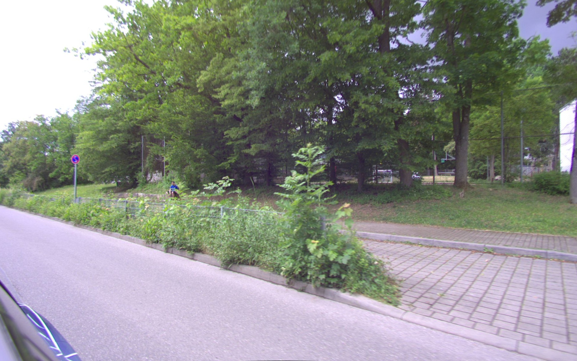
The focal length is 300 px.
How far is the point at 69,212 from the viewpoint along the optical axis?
1236cm

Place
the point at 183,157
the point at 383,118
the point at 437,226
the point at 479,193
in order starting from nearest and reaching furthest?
the point at 437,226 → the point at 383,118 → the point at 479,193 → the point at 183,157

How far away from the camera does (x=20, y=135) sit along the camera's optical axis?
59504mm

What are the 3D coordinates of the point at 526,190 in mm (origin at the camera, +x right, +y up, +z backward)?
(10101, -437, -12506)

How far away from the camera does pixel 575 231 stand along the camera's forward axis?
7184 millimetres

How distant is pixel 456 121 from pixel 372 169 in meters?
4.17

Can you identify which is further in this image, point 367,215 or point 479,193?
point 479,193

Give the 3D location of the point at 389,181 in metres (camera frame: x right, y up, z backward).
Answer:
(5.55, -0.12, -15.88)

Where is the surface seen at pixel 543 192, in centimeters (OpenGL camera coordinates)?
(1082, -51, -1251)

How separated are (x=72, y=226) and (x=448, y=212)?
532 inches

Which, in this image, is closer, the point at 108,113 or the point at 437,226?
the point at 437,226

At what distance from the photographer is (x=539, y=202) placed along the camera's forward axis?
35.6 ft

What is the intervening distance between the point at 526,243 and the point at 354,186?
29.4ft

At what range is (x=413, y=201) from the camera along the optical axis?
11751 millimetres

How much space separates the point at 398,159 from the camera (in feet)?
36.6

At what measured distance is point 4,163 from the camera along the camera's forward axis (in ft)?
188

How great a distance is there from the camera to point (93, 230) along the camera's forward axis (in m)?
9.88

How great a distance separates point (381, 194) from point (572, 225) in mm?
5622

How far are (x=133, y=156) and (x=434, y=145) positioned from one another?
25.4 metres

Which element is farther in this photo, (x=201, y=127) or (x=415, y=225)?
(x=201, y=127)

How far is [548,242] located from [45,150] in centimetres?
7053

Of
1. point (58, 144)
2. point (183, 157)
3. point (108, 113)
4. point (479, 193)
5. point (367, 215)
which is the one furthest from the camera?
point (58, 144)

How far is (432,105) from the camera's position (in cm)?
1077
